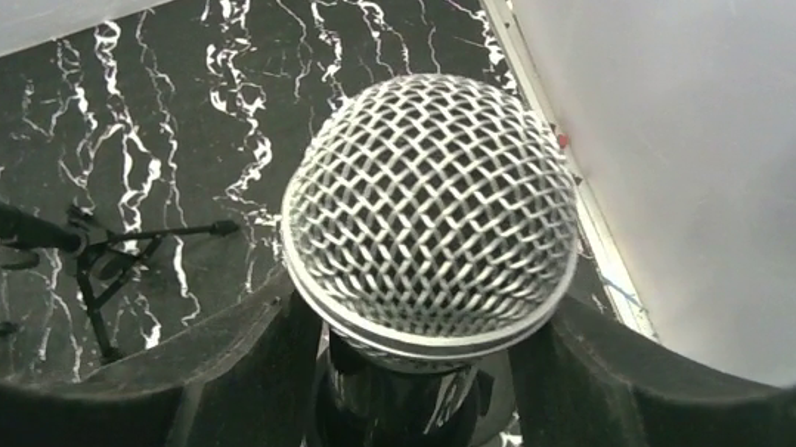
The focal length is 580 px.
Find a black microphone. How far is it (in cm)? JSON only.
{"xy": [433, 230], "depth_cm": 8.9}
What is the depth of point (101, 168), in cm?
55.7
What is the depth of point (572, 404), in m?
0.081
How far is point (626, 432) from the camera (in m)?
0.060
